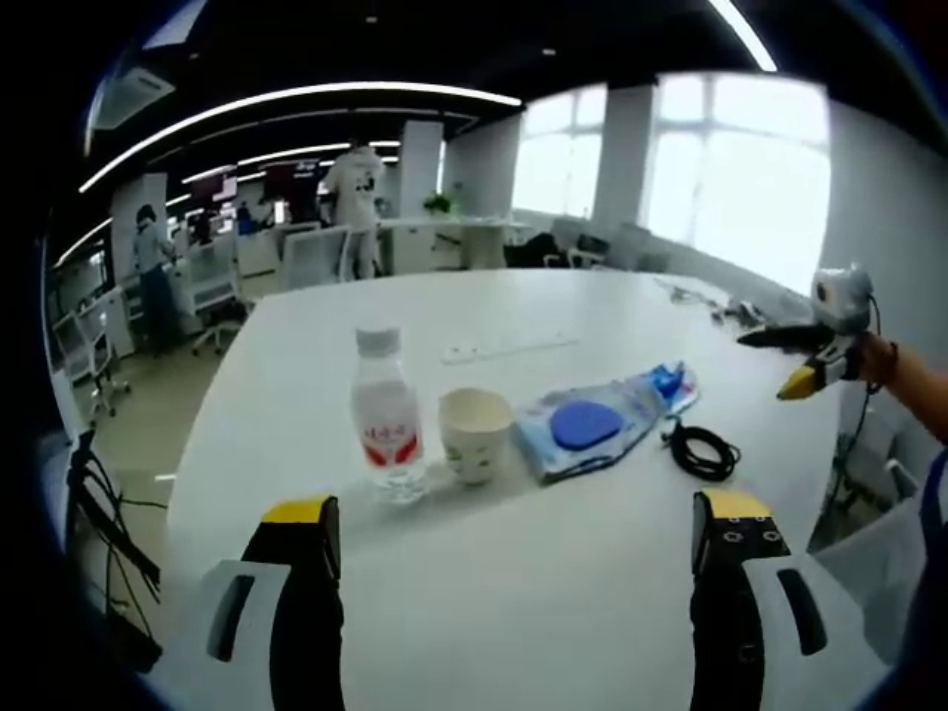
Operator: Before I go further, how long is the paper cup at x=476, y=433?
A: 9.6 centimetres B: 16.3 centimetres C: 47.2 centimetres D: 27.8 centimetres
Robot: A
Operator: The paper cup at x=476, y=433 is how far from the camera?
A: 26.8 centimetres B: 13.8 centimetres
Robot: A
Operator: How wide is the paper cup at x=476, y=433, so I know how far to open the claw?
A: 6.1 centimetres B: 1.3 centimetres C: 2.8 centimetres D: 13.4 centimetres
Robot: A
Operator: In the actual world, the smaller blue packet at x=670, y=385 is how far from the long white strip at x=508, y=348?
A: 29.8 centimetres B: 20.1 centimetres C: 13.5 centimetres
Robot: A
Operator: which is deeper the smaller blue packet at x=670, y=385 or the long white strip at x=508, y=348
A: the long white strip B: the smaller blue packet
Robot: A
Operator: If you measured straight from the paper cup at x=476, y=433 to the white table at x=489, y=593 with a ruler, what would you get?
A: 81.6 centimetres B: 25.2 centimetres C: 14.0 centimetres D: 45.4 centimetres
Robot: C
